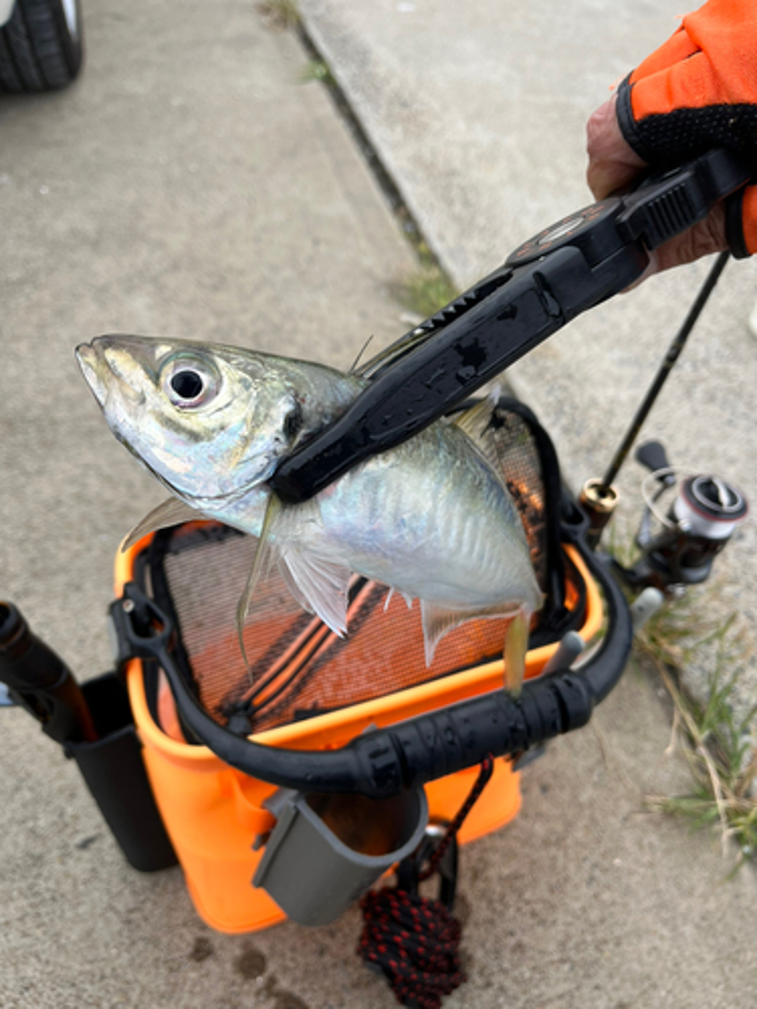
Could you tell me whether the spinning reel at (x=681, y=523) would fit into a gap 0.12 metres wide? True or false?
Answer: True
